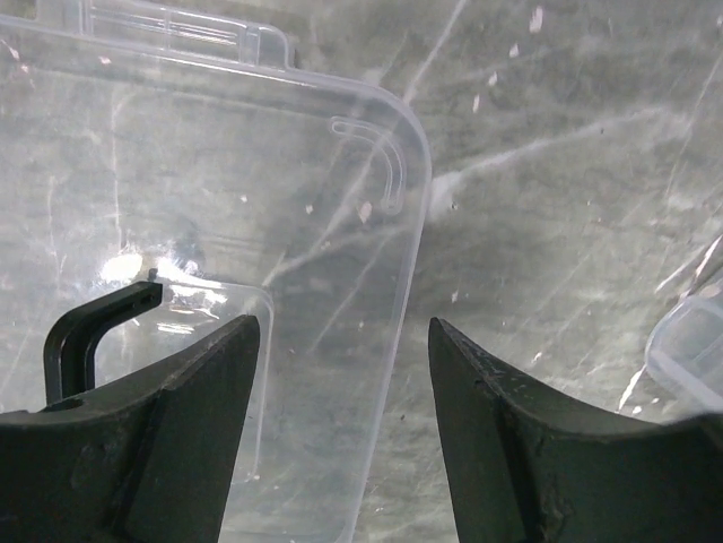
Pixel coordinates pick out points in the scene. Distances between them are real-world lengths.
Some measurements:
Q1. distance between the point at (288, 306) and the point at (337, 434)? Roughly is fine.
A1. ~6 cm

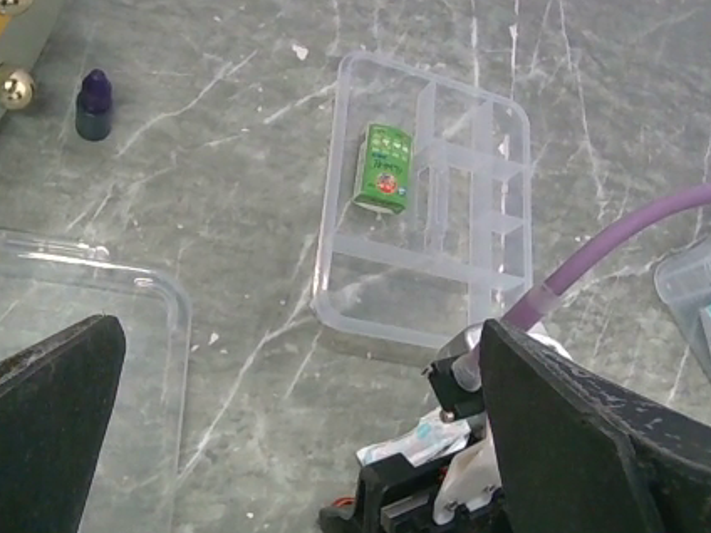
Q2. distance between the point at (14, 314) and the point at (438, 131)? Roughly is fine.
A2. ~32 cm

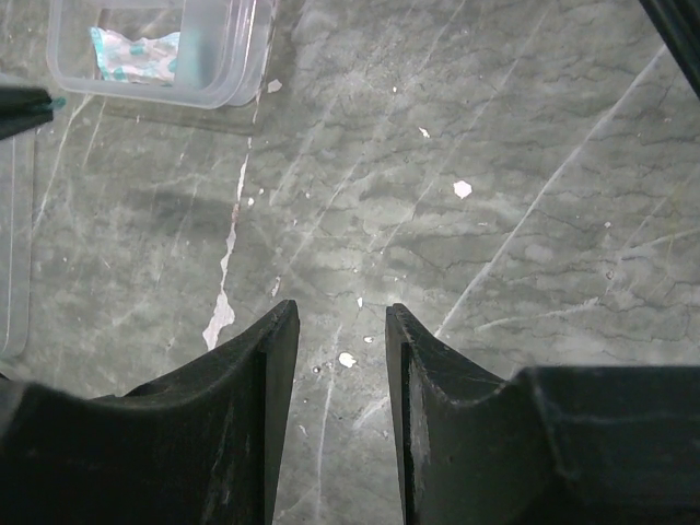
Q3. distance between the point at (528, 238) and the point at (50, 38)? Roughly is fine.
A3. ~33 cm

